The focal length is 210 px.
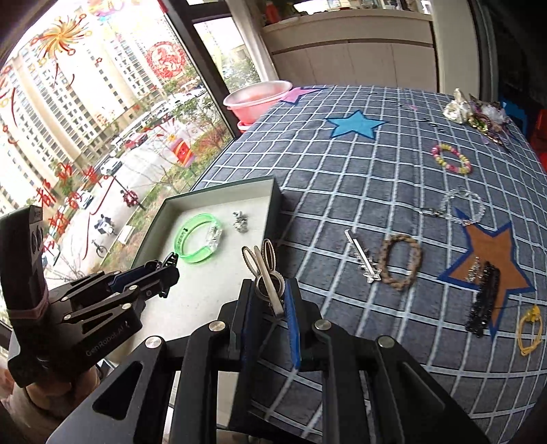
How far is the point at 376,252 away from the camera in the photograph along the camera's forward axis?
0.198 metres

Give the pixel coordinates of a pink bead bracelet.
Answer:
(451, 158)

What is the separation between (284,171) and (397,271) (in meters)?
0.221

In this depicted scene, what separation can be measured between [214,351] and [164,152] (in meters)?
1.104

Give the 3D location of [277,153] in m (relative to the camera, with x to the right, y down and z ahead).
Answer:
(0.018, -0.145, 0.363)

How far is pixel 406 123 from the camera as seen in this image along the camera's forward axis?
303 mm

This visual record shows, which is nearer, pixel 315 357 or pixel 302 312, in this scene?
pixel 315 357

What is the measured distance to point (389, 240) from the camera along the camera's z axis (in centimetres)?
19.5

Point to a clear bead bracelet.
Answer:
(462, 206)

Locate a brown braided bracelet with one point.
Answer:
[400,261]

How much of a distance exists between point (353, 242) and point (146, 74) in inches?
46.02

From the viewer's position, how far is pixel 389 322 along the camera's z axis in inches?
6.06

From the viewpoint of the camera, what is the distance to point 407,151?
261mm

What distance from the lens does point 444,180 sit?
0.684 ft

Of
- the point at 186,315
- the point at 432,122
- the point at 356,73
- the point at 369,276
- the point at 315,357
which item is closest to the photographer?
the point at 315,357

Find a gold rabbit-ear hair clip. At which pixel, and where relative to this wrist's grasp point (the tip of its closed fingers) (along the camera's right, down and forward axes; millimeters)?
(265, 270), offset (-3, -13, 3)

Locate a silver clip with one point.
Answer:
(364,263)

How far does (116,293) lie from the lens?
15.3cm

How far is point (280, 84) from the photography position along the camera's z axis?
3.364 feet

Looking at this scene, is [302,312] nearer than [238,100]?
Yes

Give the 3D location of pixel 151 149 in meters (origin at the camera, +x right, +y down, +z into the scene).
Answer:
(-0.572, -0.415, 0.861)

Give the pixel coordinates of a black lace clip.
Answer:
[482,304]

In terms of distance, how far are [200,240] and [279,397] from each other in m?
0.227
